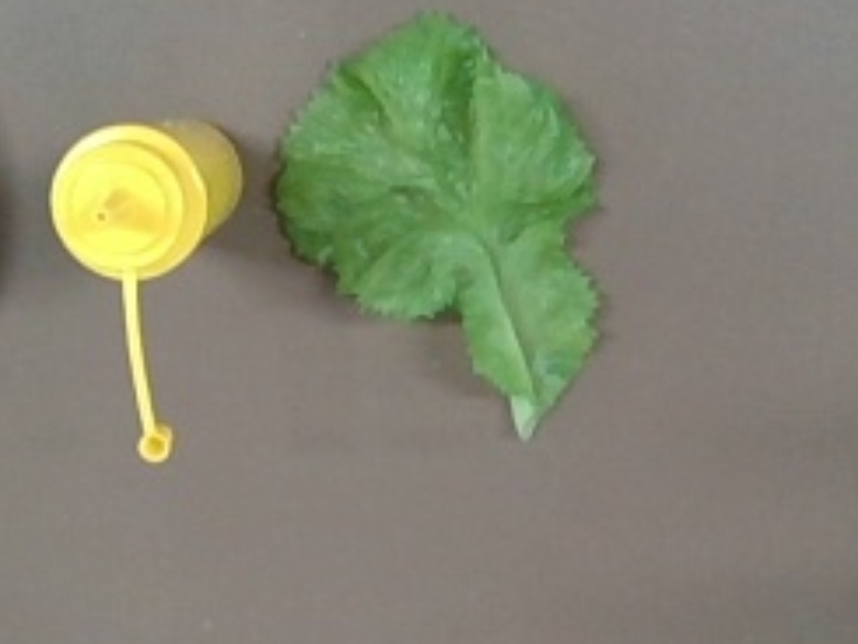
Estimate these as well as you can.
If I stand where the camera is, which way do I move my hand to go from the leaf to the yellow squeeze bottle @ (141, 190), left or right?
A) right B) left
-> B
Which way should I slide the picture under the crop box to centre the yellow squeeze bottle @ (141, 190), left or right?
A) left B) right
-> B
